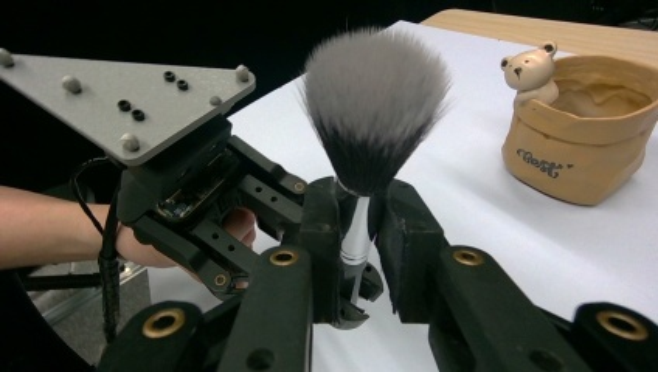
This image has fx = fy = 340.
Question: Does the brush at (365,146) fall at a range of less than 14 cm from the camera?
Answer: Yes

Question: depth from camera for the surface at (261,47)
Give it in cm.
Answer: 89.6 cm

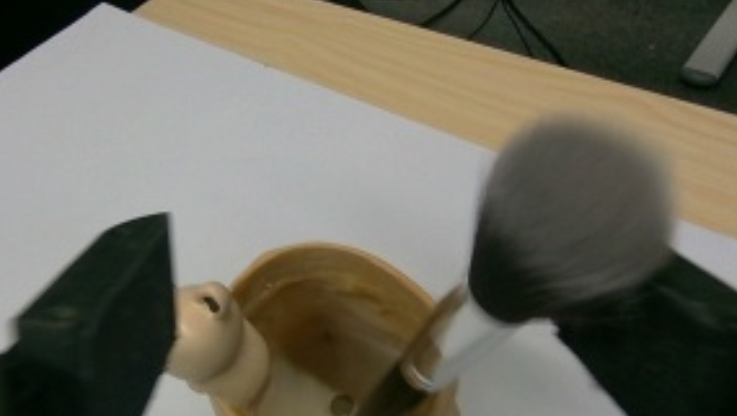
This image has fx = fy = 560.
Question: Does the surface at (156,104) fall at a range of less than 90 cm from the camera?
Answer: Yes

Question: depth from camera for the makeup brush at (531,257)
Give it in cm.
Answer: 7.6 cm

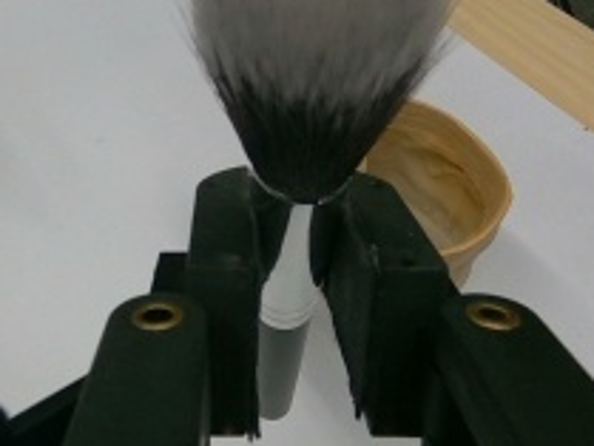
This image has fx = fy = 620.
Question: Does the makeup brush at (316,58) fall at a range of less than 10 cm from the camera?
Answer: Yes

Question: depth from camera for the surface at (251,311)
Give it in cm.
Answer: 7.7 cm

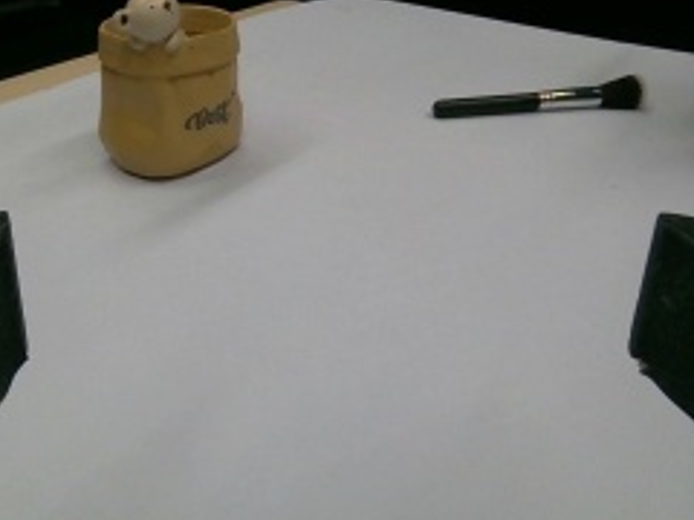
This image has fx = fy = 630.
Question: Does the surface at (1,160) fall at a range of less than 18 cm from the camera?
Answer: No

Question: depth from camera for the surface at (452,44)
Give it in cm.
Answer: 57.9 cm

